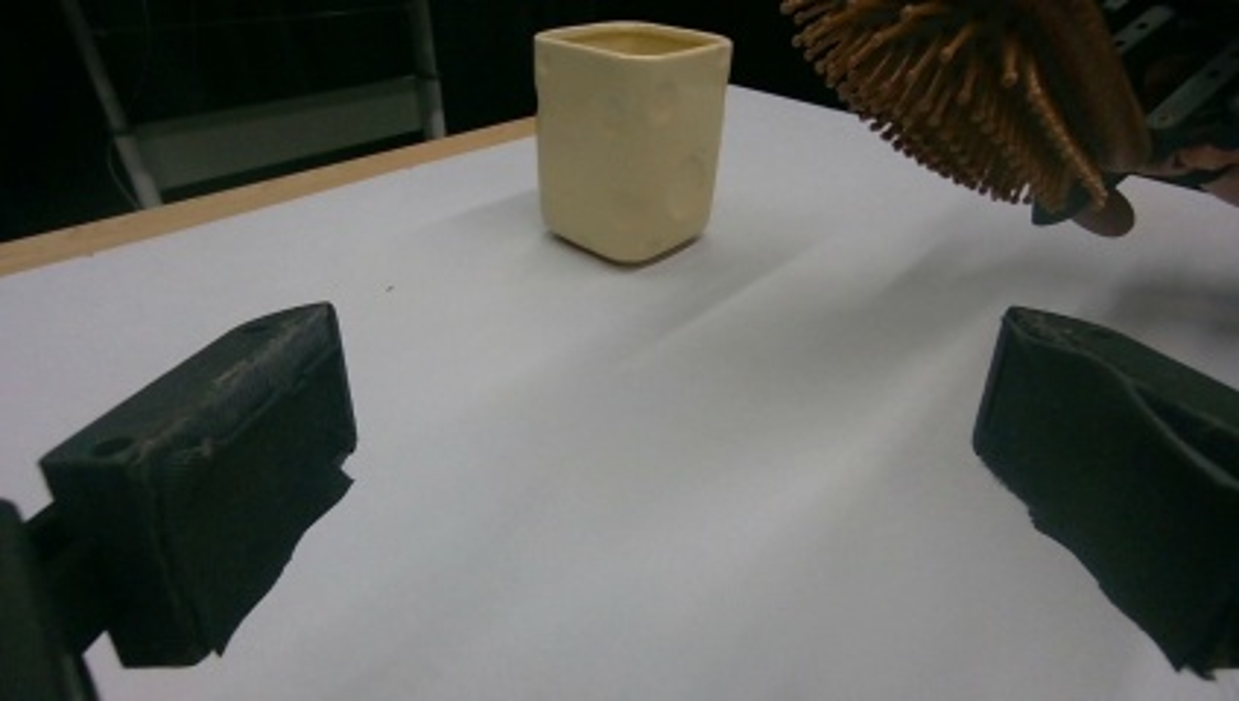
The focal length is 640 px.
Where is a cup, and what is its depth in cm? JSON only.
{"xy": [629, 77], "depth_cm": 28.7}
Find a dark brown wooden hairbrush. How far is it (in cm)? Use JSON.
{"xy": [1012, 147], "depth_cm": 20.5}
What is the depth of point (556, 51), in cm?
30.4
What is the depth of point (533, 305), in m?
0.315
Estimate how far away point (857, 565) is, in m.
0.195
